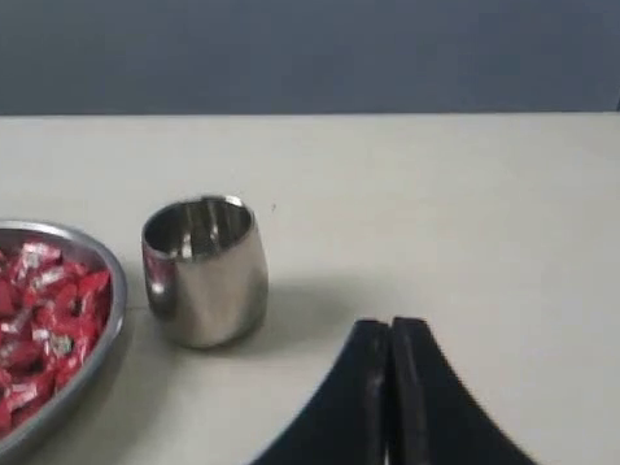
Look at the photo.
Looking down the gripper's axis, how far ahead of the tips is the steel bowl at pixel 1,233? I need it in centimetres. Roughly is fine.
32 cm
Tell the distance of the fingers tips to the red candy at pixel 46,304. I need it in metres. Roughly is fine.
0.36 m
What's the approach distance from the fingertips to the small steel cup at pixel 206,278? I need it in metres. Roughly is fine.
0.23 m
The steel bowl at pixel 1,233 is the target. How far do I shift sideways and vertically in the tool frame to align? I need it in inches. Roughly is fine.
11 in left; 4 in down
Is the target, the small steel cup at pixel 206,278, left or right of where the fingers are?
left
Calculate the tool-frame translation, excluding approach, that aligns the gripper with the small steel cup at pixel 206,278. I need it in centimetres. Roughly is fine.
10 cm left; 10 cm down
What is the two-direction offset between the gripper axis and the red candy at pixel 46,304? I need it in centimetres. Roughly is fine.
21 cm left; 13 cm down
